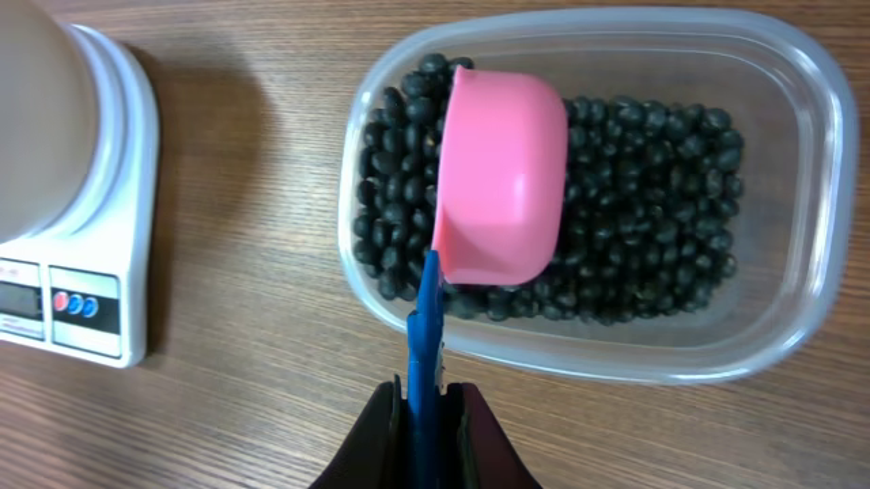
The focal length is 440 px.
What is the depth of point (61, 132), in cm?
22.7
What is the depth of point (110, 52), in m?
0.275
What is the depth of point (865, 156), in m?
0.180
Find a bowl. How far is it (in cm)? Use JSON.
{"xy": [587, 48], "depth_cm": 14.9}
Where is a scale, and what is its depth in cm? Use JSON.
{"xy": [74, 269], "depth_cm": 28.4}
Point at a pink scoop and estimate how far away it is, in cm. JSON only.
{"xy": [506, 127], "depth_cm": 13.4}
